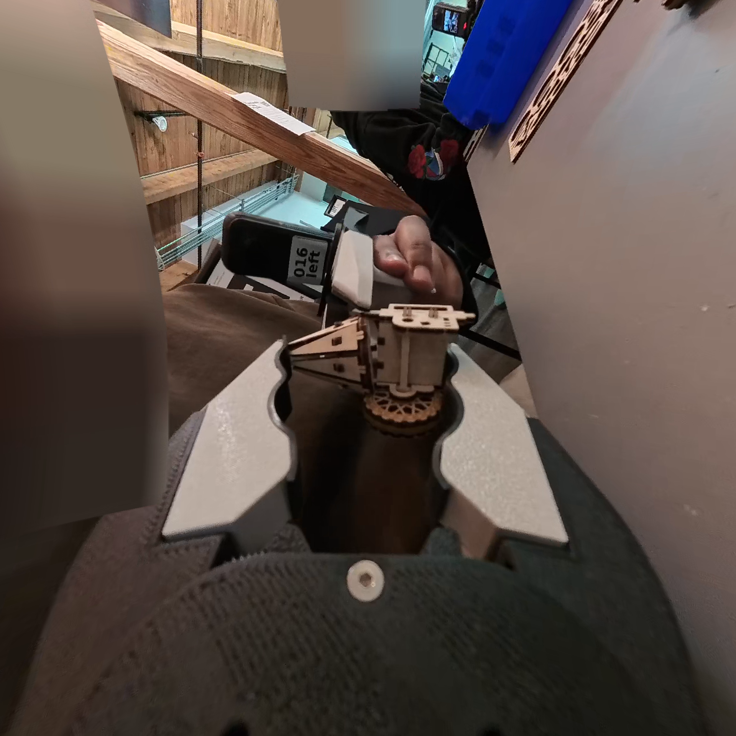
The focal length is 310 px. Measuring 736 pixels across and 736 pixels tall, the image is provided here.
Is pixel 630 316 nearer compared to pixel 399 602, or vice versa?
pixel 399 602

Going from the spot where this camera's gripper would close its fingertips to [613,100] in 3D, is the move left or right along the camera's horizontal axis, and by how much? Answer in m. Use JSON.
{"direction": "right", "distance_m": 0.158}

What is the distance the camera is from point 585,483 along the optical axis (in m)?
0.070

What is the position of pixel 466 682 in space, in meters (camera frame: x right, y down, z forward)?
(0.013, 0.041, 0.040)

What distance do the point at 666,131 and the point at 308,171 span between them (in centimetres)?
204.9

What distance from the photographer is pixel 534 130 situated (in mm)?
321

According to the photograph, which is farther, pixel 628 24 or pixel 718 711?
pixel 628 24

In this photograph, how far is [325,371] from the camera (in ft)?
0.410

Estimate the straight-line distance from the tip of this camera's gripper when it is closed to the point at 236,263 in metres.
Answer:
0.147

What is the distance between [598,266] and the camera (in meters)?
0.149

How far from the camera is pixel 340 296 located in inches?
5.57

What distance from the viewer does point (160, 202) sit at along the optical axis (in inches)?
140.79

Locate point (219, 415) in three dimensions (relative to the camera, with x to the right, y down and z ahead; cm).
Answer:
(-4.2, 1.4, 8.8)

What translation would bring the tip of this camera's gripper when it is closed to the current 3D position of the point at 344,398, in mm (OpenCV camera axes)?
(-21, 42, 123)

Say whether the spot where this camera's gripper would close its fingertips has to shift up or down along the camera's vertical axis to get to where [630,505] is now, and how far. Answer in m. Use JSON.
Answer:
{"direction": "down", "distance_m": 0.056}

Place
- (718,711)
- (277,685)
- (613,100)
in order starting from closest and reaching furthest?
(277,685) < (718,711) < (613,100)

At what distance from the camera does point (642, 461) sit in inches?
3.74

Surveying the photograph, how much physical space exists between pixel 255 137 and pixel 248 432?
2218 mm

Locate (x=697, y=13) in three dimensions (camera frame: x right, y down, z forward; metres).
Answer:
(0.167, -0.180, 0.156)

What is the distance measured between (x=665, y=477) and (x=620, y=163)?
6.66 inches

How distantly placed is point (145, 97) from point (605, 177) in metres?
4.234

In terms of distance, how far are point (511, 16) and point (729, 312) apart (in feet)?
1.826

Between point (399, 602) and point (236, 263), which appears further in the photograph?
point (236, 263)

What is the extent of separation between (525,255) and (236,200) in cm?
575.0

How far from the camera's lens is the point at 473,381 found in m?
0.103

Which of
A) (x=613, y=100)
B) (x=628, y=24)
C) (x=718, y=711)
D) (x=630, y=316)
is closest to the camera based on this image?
(x=718, y=711)

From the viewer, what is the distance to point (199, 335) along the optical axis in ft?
0.890
